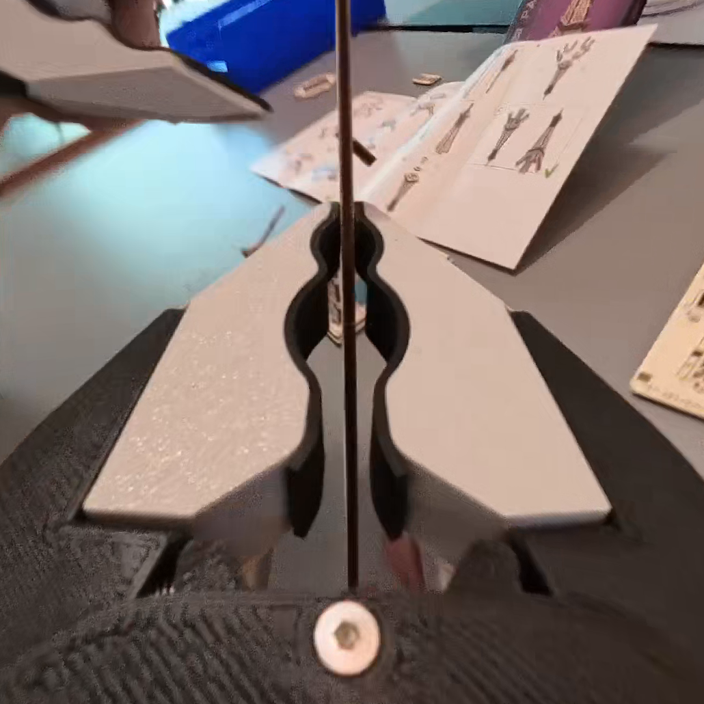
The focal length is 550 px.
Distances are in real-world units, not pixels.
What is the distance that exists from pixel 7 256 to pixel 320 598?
26.71 inches

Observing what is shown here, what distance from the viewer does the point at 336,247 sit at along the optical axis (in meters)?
0.122

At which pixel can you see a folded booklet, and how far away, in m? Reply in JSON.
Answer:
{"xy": [493, 152], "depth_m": 0.331}

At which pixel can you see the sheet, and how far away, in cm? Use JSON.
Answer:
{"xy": [345, 95], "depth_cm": 12.6}

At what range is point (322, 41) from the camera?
0.726m

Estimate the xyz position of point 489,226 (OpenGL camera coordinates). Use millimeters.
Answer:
(79, 75, -312)

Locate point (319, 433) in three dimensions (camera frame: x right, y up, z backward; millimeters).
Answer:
(-5, -10, -79)

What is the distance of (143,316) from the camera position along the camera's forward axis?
405 millimetres

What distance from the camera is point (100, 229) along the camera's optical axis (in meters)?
0.561

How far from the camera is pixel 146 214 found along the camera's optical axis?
54.2cm

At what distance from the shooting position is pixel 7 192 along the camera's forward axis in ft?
2.656

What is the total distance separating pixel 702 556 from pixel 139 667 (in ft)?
0.190

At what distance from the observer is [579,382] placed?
0.273 feet

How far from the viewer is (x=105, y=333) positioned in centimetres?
41.0
